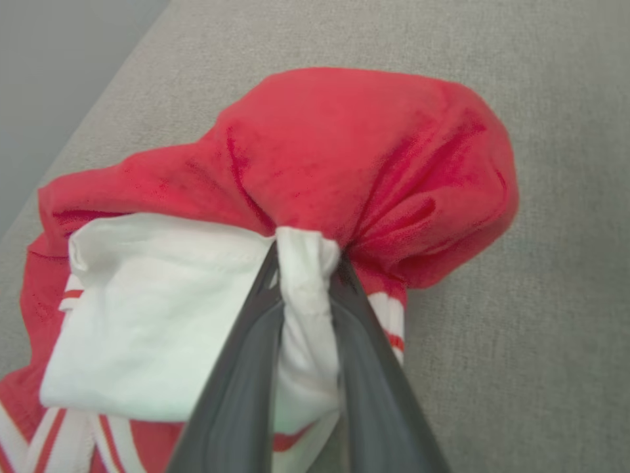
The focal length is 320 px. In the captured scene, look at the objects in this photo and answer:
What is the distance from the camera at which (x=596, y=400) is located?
0.136 metres

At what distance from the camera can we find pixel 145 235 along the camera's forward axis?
0.373 ft

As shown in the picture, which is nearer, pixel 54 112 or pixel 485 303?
pixel 485 303

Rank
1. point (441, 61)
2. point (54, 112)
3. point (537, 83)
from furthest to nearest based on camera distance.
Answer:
point (54, 112) > point (441, 61) > point (537, 83)

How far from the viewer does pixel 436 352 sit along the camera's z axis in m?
0.147

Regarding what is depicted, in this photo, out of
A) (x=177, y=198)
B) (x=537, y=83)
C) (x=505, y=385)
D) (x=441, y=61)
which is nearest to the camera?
(x=177, y=198)

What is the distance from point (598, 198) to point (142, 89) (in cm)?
35.4

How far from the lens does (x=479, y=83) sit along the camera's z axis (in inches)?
8.71

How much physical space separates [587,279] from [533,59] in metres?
0.161

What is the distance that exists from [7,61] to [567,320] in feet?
1.859

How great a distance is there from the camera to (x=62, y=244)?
128mm

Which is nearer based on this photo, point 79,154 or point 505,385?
point 505,385

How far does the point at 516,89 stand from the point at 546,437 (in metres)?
0.200

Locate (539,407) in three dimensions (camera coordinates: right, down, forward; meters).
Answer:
(0.092, 0.070, 0.135)

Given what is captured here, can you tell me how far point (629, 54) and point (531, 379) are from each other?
23.1 centimetres

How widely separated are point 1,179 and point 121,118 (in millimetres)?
246

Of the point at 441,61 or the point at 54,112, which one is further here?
the point at 54,112

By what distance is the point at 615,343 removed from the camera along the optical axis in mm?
146

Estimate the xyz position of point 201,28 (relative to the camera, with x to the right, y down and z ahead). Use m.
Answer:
(-0.122, -0.225, 0.327)

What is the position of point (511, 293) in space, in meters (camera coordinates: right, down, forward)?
(0.093, 0.027, 0.157)

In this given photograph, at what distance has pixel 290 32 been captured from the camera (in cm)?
28.7

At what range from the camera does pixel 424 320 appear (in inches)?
6.05

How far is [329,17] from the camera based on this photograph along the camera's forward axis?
0.962 ft
